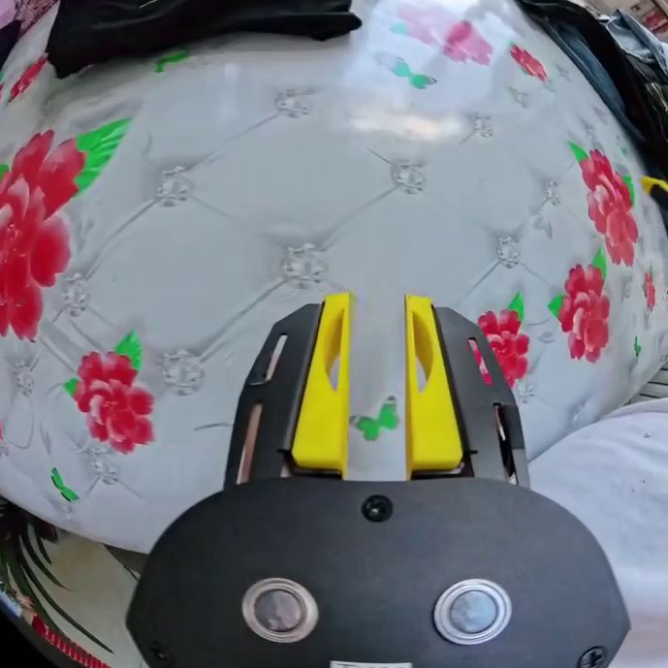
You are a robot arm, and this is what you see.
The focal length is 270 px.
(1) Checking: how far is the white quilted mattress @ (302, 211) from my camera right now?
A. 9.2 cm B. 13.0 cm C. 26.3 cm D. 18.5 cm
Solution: D.
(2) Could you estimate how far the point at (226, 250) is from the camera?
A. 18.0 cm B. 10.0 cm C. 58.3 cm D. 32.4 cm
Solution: A.
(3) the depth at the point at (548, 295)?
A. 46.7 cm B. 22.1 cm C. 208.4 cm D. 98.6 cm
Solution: B.
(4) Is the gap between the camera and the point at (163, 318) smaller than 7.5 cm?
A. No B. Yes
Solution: A.
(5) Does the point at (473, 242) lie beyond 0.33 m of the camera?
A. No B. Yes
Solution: A.
